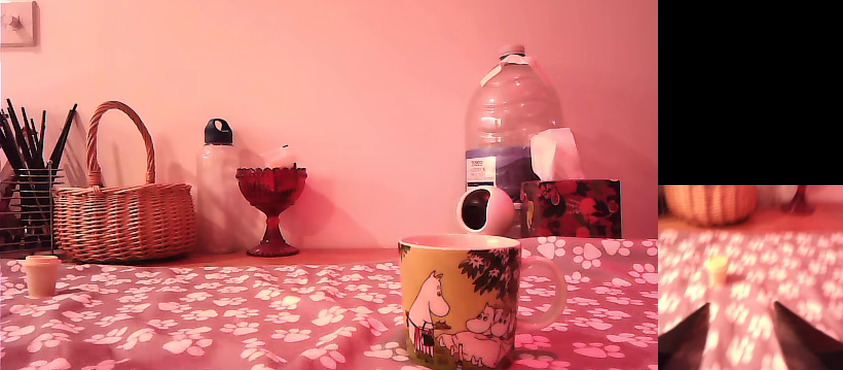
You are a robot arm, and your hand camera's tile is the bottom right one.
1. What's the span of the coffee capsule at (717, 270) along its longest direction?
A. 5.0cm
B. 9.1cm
A
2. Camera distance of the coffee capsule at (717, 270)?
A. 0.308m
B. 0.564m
A
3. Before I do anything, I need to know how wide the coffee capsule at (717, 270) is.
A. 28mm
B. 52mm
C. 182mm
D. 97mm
A
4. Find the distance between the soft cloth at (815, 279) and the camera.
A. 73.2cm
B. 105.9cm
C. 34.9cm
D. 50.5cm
C
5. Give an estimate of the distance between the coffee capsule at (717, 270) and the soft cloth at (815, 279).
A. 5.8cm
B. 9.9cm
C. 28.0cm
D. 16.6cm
D
